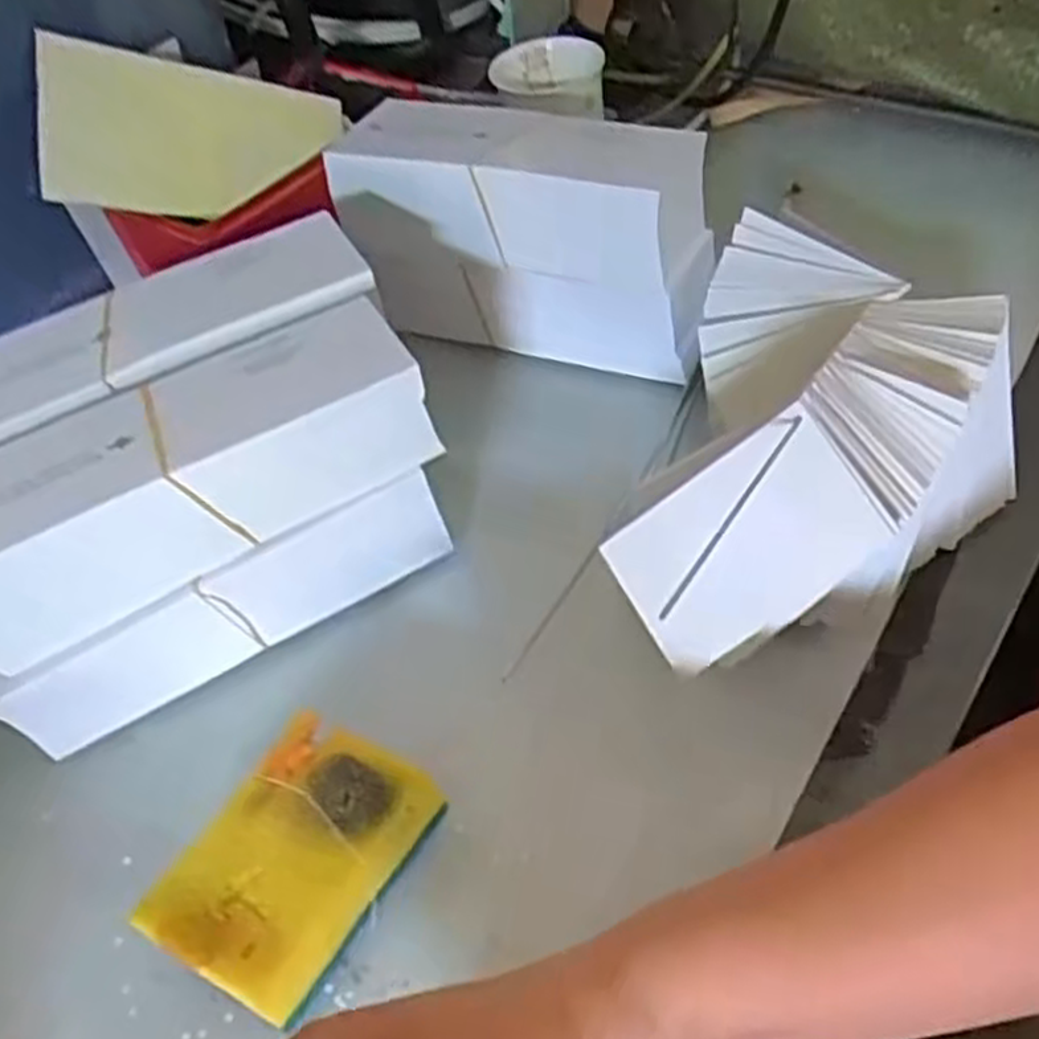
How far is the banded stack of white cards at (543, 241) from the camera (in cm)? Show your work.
Edges: (331, 197), (714, 246)
Real size ≈ 22.0 cm
Size in the image = sqrt((714 - 331)^2 + (246 - 197)^2) = 386 px
Focal length ≈ 1000 px
Distance = focal length * real size / size in the image = 1000 * 22.0 / 386 = 57.0 cm
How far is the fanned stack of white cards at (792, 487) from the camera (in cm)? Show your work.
Edges: (863, 260), (692, 675)
Real size ≈ 20.6 cm
Size in the image = sqrt((863 - 692)^2 + (675 - 260)^2) = 449 px
Distance = focal length * real size / size in the image = 1000 * 20.6 / 449 = 45.9 cm
